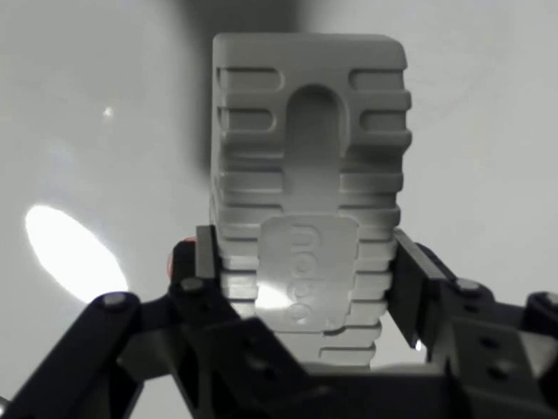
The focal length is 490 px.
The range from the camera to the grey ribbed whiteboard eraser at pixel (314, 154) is 145 millimetres.
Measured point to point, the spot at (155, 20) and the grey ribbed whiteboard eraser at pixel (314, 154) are 123 millimetres apart.
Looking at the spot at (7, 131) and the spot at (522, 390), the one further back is the spot at (7, 131).
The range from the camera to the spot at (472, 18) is 275 millimetres.
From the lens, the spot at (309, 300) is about 158 millimetres away.
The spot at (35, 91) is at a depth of 214 millimetres.
